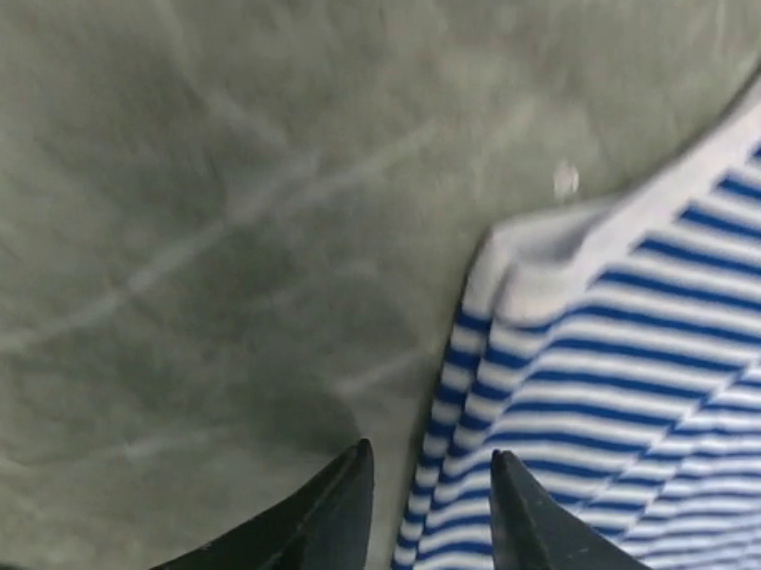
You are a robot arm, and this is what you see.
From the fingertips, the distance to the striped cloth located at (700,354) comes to 9.1 cm.
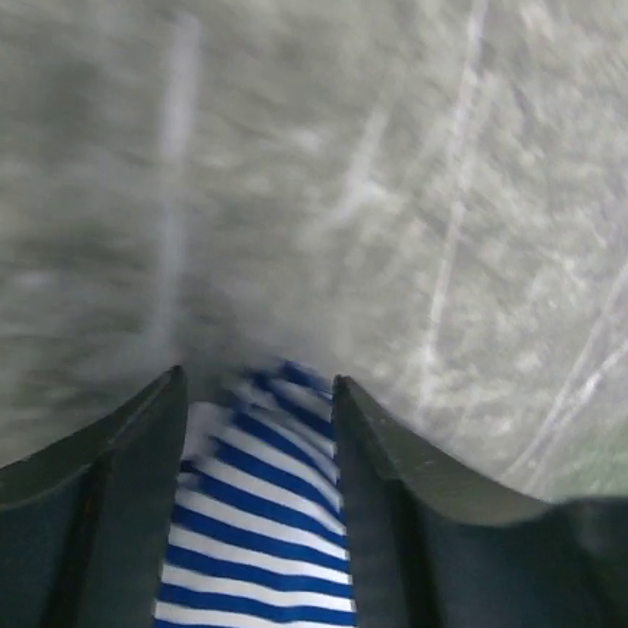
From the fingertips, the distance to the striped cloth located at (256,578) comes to 7.9 cm.
